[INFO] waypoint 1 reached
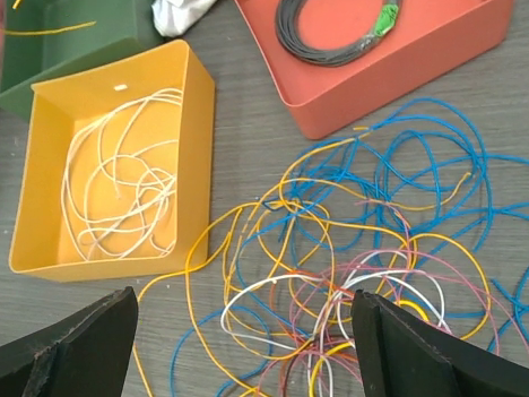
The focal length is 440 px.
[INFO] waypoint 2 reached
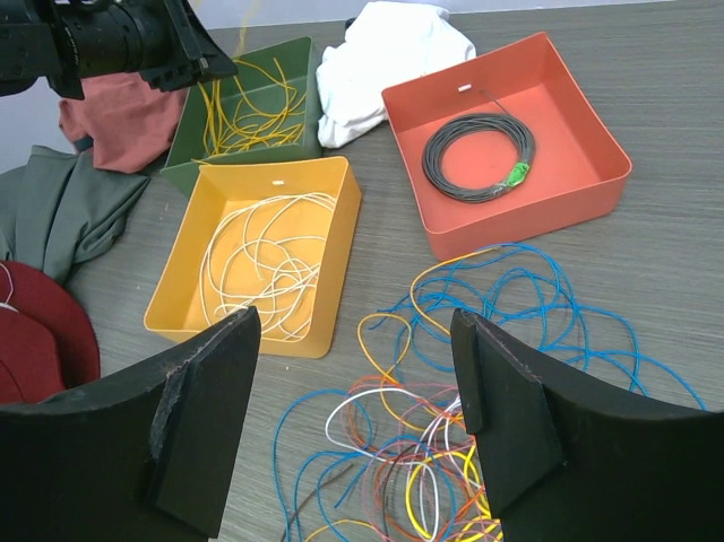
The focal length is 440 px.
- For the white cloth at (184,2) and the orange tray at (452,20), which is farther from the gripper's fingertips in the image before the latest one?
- the white cloth
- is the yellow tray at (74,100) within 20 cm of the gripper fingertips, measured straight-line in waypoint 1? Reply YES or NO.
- NO
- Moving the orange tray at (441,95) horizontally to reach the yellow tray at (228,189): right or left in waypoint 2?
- left
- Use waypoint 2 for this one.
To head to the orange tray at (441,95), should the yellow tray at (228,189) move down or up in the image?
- up
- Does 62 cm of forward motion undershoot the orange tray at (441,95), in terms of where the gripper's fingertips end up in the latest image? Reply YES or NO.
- NO
